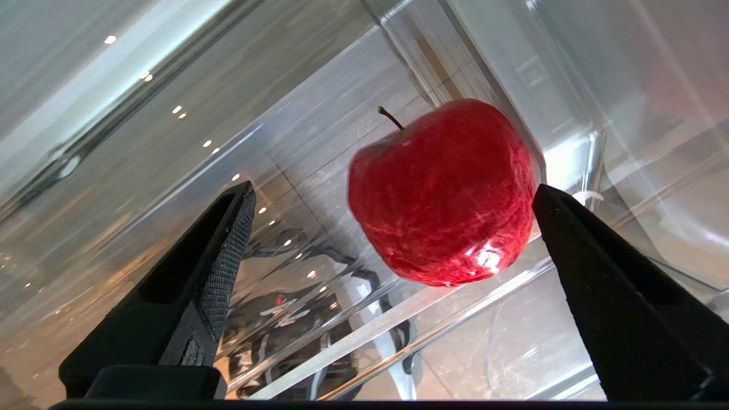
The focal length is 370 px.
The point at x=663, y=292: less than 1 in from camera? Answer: nope
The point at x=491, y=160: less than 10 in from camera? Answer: yep
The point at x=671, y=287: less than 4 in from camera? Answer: yep
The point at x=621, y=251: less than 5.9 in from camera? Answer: yep
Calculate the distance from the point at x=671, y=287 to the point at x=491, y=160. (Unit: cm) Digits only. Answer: 6.5
